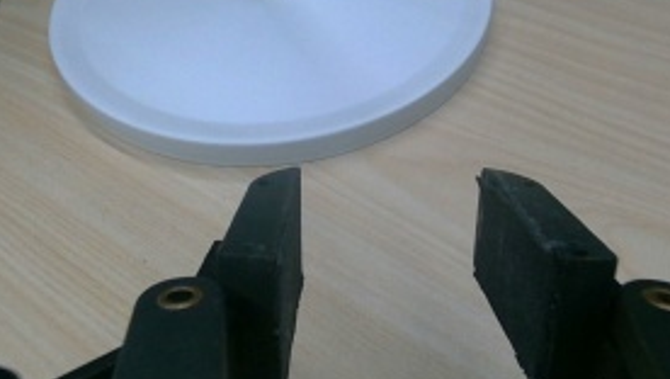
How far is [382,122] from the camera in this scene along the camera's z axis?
19.9 cm

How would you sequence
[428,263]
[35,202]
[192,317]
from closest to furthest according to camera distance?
[192,317] → [428,263] → [35,202]

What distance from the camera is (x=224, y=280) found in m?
0.073

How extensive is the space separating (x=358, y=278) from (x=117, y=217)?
3.51 inches

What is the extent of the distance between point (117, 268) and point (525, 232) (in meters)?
0.145

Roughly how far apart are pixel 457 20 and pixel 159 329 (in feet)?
0.673

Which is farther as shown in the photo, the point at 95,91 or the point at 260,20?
the point at 260,20

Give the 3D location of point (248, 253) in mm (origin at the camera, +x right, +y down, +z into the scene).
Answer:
(-12, 9, 72)

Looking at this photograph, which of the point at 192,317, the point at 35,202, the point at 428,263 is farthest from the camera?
the point at 35,202

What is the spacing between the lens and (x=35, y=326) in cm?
16.7

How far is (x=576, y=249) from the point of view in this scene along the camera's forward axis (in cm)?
7.0

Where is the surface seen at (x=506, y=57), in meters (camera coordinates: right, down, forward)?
(0.076, -0.059, 0.232)

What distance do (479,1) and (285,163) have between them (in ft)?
0.395

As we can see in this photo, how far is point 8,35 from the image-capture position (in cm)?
25.7

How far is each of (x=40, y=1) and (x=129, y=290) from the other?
0.186m

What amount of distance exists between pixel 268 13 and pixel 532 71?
12.1cm

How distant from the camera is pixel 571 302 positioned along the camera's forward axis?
6.9 cm

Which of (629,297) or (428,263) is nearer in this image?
(629,297)

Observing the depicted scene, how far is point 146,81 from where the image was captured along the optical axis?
0.713 ft

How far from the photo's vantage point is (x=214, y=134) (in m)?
0.196

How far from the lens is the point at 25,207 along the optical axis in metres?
0.195

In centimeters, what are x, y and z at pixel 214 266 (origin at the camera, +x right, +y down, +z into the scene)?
(-1.7, 1.1, 7.6)
